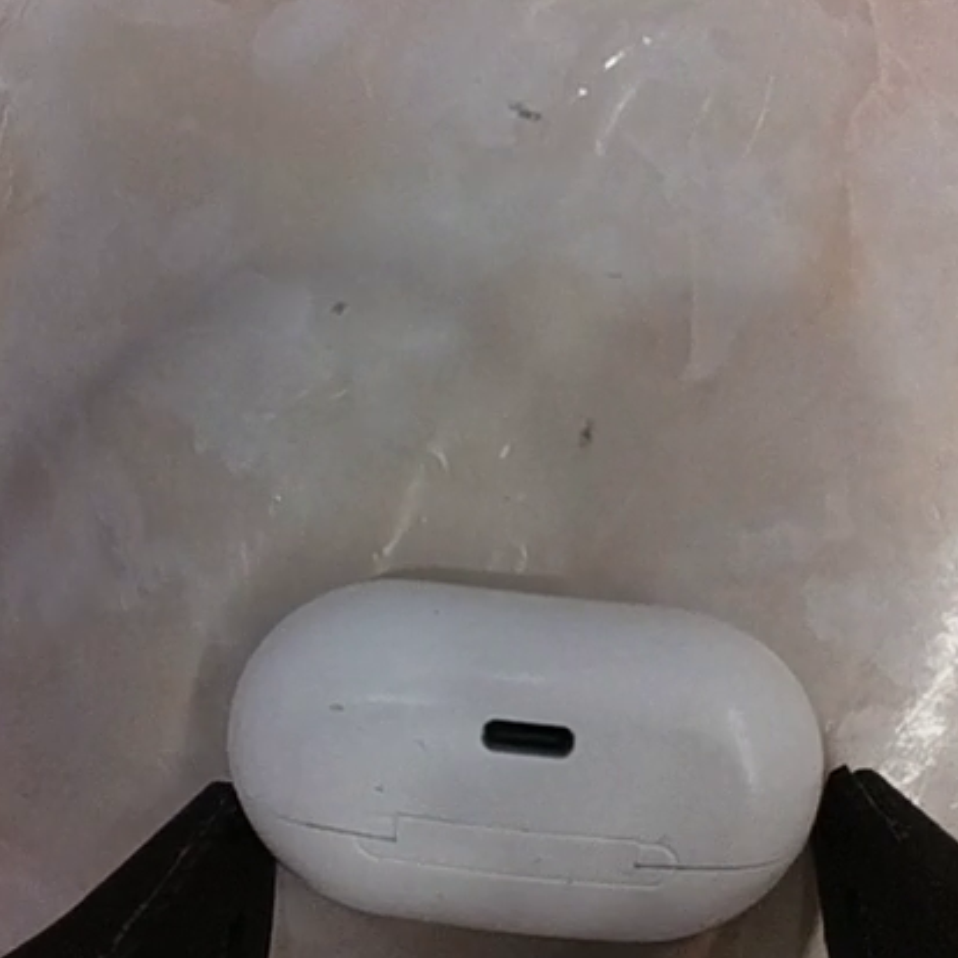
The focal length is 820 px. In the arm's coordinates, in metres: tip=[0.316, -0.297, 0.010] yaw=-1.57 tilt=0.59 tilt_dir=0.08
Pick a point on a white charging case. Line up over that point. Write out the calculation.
White charging case: pixel (460, 755)
Going straight down, the gripper lands at: (542, 824)
Offset right in the image ≈ -0.007 m
Offset up in the image ≈ 0.015 m
Image right, in the arm's axes = (cos(yaw), sin(yaw)) = (cos(-1.57), sin(-1.57)) = (0.001, -1.000)
Image up, in the arm's axes = (-sin(yaw), cos(yaw)) = (1.000, 0.001)
Move = offset right · image right + offset up · image up = -0.007 · (0.001, -1.000) + 0.015 · (1.000, 0.001) = (0.015, 0.007) m
New position = tip + move = (0.316, -0.297) + (0.015, 0.007) = (0.331, -0.290) m
Distance to move = √(0.015² + 0.007²) = 0.017 m
Lined up before the move (within 0.02 m)? 0.017 < 0.02, so yes
